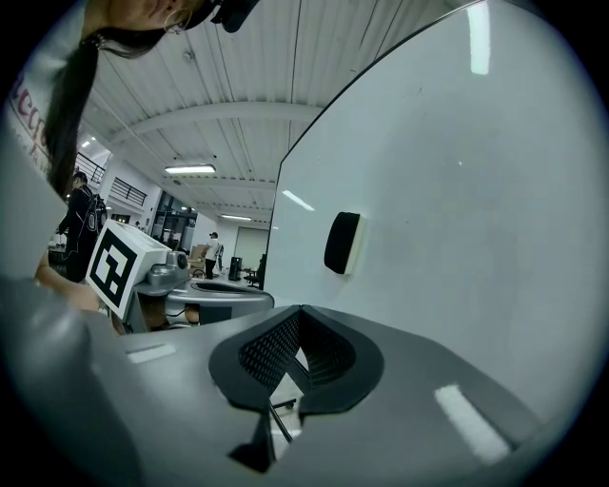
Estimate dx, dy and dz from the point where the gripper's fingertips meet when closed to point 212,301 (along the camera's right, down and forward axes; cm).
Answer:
(-7.4, 0.1, 0.2)

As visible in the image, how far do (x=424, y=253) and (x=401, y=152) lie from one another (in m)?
0.167

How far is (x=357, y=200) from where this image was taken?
0.264 metres

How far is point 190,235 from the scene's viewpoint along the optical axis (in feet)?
13.111

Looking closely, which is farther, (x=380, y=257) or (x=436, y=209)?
(x=380, y=257)

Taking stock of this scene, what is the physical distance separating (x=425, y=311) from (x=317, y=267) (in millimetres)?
238

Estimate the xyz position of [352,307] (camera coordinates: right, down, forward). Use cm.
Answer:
(8.4, 11.8, 23.3)

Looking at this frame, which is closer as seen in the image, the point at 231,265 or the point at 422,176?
the point at 422,176

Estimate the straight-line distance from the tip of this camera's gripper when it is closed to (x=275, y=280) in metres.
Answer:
0.472

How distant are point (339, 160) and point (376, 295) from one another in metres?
0.314

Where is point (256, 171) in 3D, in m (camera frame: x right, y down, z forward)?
(-0.953, -1.357, 2.584)

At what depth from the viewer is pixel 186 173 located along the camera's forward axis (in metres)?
2.581

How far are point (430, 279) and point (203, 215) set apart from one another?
15.793 ft

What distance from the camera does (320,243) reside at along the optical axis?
348mm

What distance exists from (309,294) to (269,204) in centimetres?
356.9

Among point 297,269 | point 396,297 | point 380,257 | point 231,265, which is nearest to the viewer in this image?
point 396,297

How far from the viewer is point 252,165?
2.380 meters

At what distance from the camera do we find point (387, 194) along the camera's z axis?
0.686 feet

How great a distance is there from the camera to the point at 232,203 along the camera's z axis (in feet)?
11.969

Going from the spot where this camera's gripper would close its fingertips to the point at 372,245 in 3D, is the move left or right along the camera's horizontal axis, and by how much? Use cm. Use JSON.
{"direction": "right", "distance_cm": 11.7}

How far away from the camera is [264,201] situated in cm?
351.4

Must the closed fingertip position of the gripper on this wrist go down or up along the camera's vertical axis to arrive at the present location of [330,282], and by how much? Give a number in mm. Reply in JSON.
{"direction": "down", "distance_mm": 36}

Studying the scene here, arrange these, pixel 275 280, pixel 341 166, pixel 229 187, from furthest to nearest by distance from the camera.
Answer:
pixel 229 187 → pixel 275 280 → pixel 341 166

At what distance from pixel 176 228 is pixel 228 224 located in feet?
7.407

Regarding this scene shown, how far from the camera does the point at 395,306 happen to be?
0.171m

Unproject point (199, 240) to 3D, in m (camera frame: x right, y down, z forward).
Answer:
(-3.180, -0.017, 3.763)
